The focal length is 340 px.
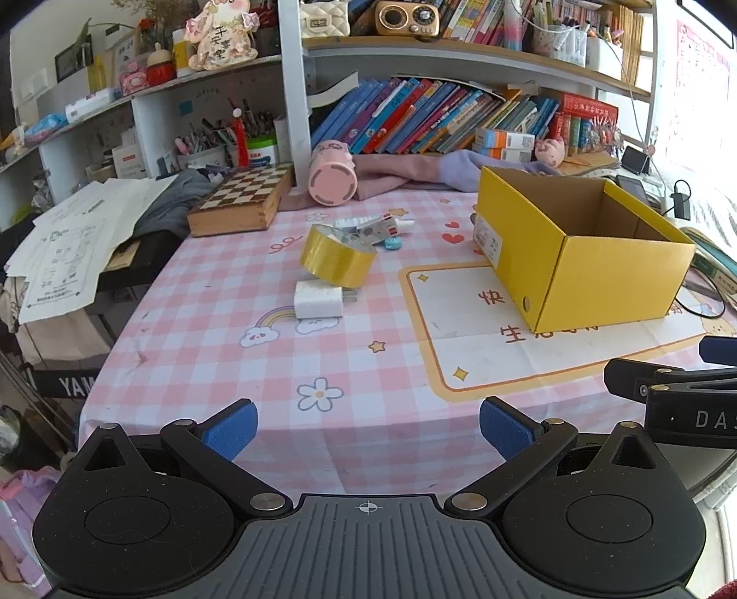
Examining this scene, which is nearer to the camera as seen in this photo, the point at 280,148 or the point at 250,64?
the point at 250,64

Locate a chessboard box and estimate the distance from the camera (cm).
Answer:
(242, 198), 53.3 cm

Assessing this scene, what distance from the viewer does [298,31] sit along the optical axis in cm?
48.1

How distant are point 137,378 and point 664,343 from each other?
0.608 metres

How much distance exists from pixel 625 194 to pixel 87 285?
0.868 meters

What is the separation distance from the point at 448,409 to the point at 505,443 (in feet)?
0.539

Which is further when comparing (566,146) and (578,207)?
(566,146)

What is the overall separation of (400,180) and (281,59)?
1.239 ft

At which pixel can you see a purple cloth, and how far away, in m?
(414, 168), 0.633 m

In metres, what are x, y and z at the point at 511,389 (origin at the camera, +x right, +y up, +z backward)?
(0.125, -0.063, -0.282)

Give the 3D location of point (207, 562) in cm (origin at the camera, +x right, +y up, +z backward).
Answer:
(-2.6, -4.0, -4.1)

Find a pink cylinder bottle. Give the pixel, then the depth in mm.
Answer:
(332,180), 557 mm

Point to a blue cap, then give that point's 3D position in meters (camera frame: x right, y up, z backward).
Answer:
(392, 242), at (0.031, 0.102, -0.462)

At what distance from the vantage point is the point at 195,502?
0.055 meters

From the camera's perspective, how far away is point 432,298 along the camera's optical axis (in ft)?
1.253

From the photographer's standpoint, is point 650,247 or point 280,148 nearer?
point 650,247

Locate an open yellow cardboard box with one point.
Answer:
(580, 258)

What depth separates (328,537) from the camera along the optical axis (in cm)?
5.0

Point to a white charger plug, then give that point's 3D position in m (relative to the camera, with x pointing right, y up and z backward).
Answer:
(318, 300), at (-0.052, 0.018, -0.349)

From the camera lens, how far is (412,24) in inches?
19.85

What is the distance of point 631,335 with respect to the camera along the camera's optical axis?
1.053 feet

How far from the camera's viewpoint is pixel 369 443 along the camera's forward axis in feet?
0.886

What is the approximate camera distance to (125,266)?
1.524 ft
